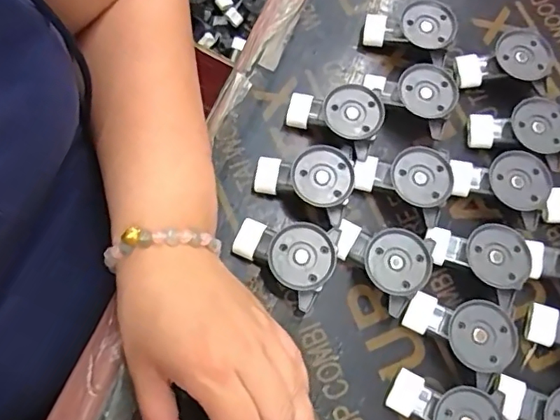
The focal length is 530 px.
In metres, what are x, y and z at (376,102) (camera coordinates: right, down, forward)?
(0.069, -0.077, 0.375)

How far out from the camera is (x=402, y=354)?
0.36 meters

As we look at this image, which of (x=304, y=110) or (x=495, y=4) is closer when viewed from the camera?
(x=304, y=110)

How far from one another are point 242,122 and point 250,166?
1.40 inches

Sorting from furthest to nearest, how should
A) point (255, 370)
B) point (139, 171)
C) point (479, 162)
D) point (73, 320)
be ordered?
point (479, 162) > point (73, 320) > point (139, 171) > point (255, 370)

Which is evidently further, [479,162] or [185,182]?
[479,162]

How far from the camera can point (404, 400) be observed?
34.0 centimetres

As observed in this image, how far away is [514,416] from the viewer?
341mm

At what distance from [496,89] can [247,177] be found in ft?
0.67

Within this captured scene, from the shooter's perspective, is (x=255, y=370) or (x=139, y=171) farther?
(x=139, y=171)

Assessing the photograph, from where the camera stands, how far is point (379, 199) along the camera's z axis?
38.8 centimetres

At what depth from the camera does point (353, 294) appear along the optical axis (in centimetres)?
36.8

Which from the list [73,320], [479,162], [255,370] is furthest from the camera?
[479,162]

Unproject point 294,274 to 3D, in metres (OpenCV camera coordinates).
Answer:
(0.009, 0.041, 0.338)

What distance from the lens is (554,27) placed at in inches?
17.34

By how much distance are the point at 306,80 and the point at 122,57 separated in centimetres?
14.1

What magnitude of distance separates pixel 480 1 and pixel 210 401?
379 millimetres

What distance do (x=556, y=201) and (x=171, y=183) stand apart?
0.901 ft

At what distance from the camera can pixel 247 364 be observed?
0.934ft

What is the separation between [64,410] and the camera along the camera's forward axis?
322mm

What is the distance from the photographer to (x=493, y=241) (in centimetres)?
35.7

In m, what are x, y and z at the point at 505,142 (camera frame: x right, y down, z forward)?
(0.166, -0.050, 0.391)
